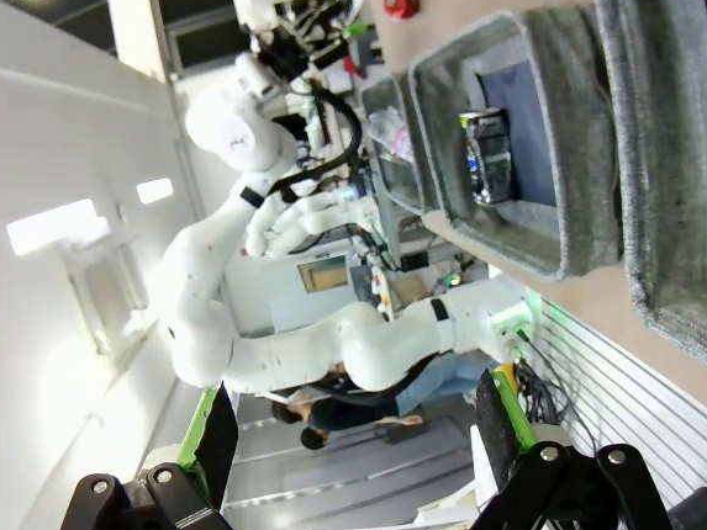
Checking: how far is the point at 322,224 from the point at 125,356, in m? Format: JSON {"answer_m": 1.96}
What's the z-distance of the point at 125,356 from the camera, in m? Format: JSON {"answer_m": 3.15}
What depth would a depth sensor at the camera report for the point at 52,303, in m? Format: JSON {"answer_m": 2.36}
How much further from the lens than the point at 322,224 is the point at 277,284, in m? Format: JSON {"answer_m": 3.16}
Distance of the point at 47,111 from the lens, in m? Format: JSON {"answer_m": 2.70}
